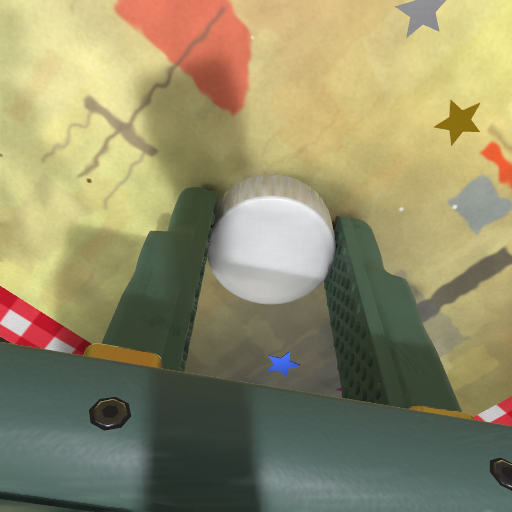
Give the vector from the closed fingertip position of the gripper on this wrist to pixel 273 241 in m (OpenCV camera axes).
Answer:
(0.000, 0.004, -0.012)

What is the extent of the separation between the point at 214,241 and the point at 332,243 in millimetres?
34

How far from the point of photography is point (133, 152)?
0.469ft

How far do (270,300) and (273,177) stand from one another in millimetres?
38

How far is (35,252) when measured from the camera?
16.2 centimetres

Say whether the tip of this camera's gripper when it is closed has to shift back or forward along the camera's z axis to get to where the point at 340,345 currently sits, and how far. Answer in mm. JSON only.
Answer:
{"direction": "back", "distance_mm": 33}

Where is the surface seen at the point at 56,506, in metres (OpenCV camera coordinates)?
(-0.020, 0.026, 0.050)

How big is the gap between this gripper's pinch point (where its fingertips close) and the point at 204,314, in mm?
43

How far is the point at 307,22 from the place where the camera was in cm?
12.4

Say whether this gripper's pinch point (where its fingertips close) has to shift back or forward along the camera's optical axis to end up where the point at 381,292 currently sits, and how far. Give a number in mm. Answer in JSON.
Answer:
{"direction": "back", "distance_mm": 37}

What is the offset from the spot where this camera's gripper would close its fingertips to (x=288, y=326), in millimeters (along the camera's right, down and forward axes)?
(7, 33, 25)

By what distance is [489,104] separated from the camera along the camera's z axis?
0.134 metres

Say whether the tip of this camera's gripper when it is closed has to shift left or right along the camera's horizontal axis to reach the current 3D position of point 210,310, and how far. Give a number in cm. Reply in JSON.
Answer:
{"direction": "left", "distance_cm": 2.1}

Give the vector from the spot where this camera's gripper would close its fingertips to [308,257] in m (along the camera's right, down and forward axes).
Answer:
(0.010, 0.008, -0.010)

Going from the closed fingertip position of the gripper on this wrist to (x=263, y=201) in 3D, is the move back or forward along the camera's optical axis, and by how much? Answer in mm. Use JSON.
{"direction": "back", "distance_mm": 19}

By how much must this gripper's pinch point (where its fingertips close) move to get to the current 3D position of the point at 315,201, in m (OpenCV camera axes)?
(0.012, -0.008, -0.012)

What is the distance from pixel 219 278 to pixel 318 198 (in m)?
0.038

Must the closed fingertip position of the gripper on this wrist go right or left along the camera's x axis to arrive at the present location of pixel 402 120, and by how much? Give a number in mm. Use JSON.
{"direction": "right", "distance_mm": 36}

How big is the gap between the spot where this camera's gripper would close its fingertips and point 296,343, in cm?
5.1

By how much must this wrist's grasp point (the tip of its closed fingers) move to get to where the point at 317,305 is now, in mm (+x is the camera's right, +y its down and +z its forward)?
(17, 25, 19)
